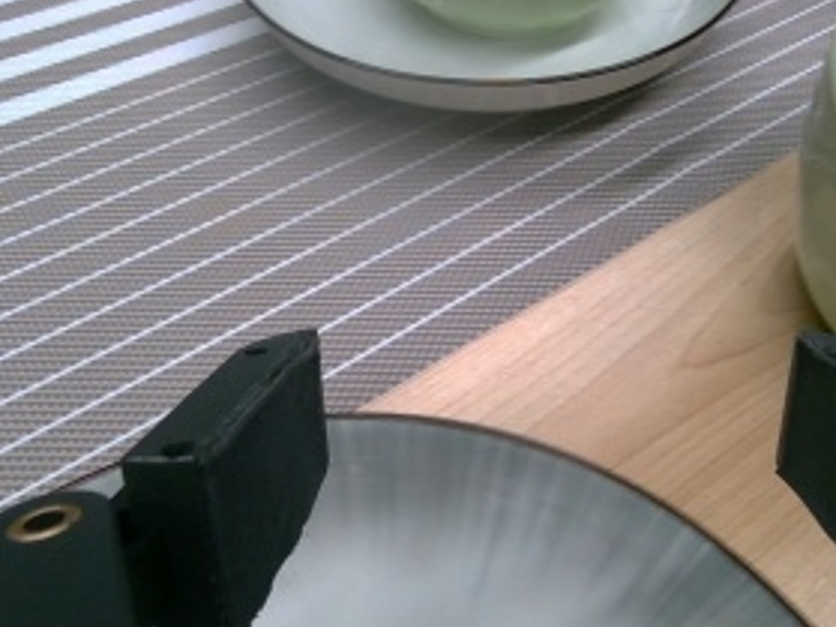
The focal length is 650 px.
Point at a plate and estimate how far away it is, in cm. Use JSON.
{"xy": [340, 16], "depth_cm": 23.1}
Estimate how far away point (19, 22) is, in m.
0.23
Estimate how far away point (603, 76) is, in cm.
18.2
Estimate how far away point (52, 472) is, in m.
0.15
